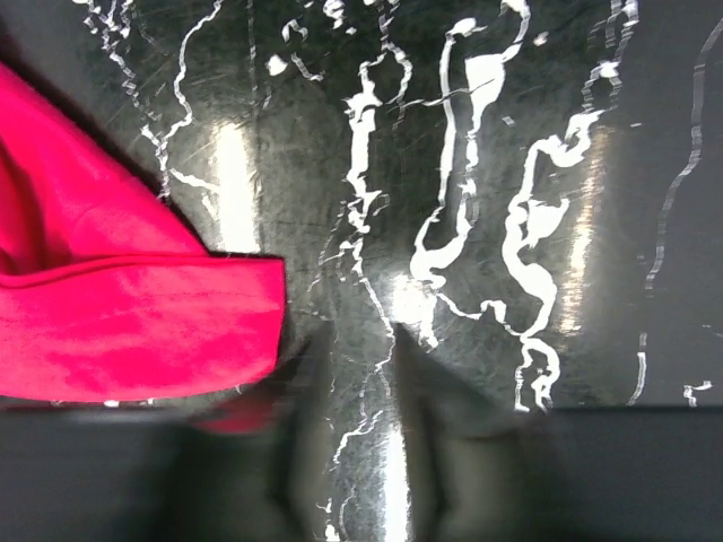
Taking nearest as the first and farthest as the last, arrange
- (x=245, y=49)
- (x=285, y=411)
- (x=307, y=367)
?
(x=285, y=411) → (x=307, y=367) → (x=245, y=49)

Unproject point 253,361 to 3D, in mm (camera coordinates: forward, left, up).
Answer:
(207, 53, -40)

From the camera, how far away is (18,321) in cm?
17.5

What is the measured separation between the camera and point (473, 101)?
17.0 cm

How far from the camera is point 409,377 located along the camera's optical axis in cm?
9.9

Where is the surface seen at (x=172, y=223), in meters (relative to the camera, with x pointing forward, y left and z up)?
(0.187, 0.082, 0.022)

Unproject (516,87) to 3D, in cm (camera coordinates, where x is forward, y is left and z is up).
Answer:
(16.7, -5.7, 7.2)

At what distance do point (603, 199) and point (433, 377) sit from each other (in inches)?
5.09

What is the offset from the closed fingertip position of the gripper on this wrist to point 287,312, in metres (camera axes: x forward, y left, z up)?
(0.058, 0.035, 0.002)

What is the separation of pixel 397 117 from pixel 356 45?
1.19 inches

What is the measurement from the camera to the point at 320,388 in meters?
0.11

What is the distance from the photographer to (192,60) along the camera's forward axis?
17.0 centimetres

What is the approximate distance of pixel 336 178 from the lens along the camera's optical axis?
18.3 centimetres

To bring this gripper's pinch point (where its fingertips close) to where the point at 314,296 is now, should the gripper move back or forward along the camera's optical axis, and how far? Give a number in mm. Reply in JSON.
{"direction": "forward", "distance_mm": 54}

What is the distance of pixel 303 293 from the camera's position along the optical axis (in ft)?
0.67

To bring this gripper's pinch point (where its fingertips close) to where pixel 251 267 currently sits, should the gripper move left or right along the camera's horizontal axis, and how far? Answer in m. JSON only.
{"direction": "left", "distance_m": 0.048}

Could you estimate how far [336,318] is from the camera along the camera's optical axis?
207 mm

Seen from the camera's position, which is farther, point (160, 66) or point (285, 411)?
point (160, 66)

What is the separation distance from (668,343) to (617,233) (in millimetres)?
62

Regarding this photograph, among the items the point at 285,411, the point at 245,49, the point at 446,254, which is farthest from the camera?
the point at 446,254

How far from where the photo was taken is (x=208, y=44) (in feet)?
0.55

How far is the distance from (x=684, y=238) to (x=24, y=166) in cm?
27.7

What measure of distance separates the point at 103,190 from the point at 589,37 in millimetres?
195

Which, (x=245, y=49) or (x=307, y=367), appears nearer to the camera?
(x=307, y=367)

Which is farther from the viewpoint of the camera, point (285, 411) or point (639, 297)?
point (639, 297)

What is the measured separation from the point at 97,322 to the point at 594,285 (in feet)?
0.72

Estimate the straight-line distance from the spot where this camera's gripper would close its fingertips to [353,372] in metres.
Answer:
0.07
